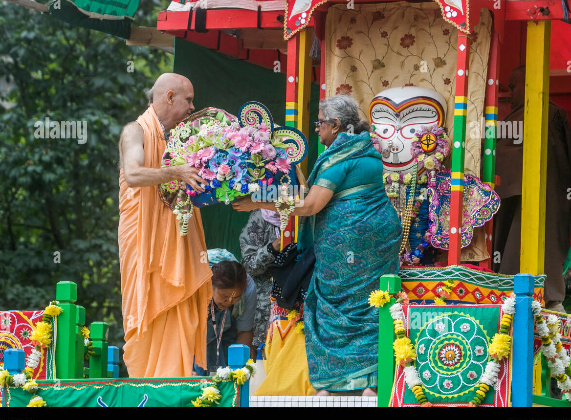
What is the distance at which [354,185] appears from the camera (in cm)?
1294

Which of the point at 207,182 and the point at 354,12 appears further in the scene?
the point at 354,12

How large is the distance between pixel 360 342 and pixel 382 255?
24.3 inches

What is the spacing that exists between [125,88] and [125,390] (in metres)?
18.1

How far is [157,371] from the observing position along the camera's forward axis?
12.4 metres

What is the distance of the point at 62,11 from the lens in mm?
17950

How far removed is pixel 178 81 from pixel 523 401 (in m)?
3.76

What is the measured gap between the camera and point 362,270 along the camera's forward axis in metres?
12.8

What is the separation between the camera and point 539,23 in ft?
47.8

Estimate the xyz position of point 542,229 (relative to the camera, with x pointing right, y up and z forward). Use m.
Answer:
(1.97, -0.15, 14.34)

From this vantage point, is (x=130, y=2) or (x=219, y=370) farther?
(x=130, y=2)

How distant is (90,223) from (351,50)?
1401 cm

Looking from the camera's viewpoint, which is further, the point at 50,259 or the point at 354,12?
the point at 50,259

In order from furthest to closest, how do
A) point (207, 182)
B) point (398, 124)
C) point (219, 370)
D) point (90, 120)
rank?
1. point (90, 120)
2. point (398, 124)
3. point (207, 182)
4. point (219, 370)

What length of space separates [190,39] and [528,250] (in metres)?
5.17

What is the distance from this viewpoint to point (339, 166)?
42.3 ft

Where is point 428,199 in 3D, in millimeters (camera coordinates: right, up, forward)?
(1112, 80, 14508)

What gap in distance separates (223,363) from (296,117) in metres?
2.08

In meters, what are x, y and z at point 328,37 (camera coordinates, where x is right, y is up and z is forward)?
(0.36, 1.44, 15.64)

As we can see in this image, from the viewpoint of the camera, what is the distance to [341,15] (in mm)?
15625

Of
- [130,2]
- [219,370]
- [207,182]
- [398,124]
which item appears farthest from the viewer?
[130,2]

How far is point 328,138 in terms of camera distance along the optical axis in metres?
13.4
